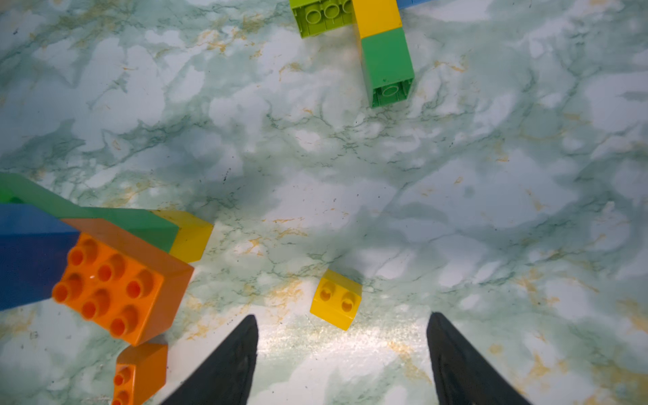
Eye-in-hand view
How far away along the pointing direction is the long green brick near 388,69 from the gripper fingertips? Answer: 12.6 cm.
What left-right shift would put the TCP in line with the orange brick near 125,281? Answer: Left 9.5 cm.
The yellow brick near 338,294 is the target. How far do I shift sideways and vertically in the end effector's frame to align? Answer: Right 0.1 cm; down 3.9 cm.
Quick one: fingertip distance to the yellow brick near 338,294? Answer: 6.5 cm.
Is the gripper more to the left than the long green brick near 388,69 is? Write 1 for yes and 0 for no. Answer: 1
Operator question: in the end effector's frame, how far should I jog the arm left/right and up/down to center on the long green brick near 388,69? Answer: Right 3.6 cm; up 9.2 cm.
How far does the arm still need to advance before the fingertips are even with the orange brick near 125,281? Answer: 1.1 cm.
